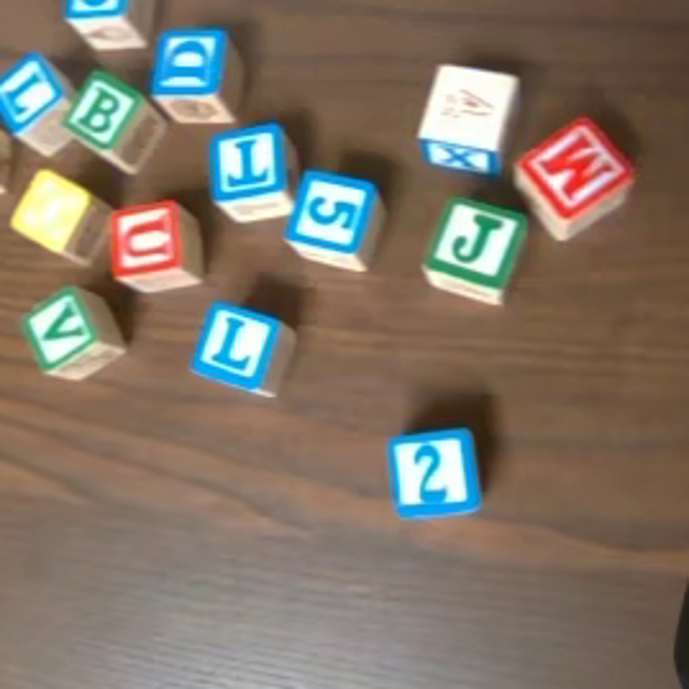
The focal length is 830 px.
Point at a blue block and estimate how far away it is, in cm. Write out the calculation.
Position in the image: (431, 457)
Opposite edges: (390, 481), (476, 469)
Size in the image = sqrt((476 - 390)**2 + (481 - 469)**2) = 87 px
True size ~ 3.1 cm
Depth = focal length * true size / size in the image = 830 * 3.1 / 87 = 29.6 cm
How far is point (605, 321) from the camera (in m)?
0.319
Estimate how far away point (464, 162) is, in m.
0.332
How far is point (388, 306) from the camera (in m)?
0.347
